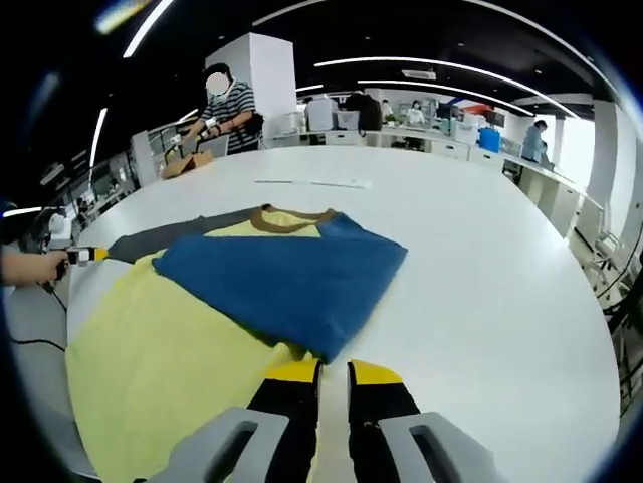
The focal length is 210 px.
Would you say the spot at pixel (452, 145) lies more than 70 centimetres from where the camera is? Yes or no?
Answer:
yes
What's the range from the camera to the spot at pixel (236, 286), in cm?
Answer:
18.7 centimetres
Is it the case that the spot at pixel (192, 196) is closer to the camera than the spot at pixel (253, 123)? Yes or no?
Answer:
yes
What's the distance from my viewpoint to the spot at pixel (328, 215), in cm?
Answer:
28.8 centimetres
How far does the spot at pixel (394, 344) lie from the point of view of this shot, in cm?
Answer:
13.3 centimetres
Please tell me the depth of the spot at pixel (491, 133) as seen from the camera. Answer in cm.
Answer:
143.1 centimetres
how far is the spot at pixel (452, 145) from the spot at pixel (192, 196) in real life
Answer in cm.
Answer:
216.8 centimetres
Measure the straight-line distance from the spot at pixel (328, 215) to the spot at pixel (491, 133). Answer in cm.
Answer:
239.6 centimetres
